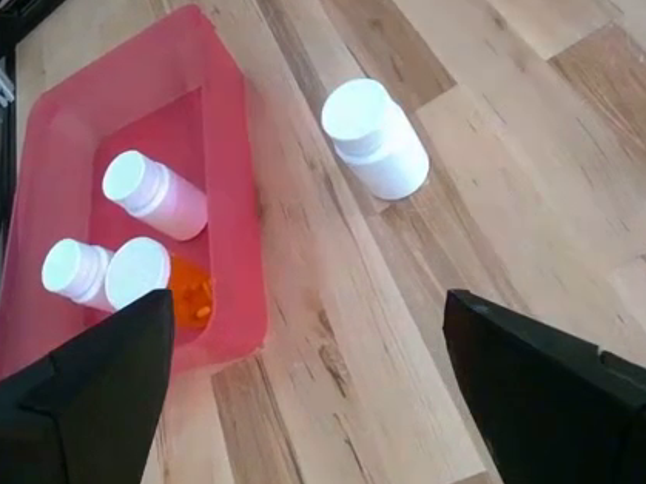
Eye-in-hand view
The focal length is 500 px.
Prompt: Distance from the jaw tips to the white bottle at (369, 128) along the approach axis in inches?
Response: approximately 5.8 in

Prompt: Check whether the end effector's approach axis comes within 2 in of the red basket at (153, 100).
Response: no

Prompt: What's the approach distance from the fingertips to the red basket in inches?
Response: approximately 14.0 in

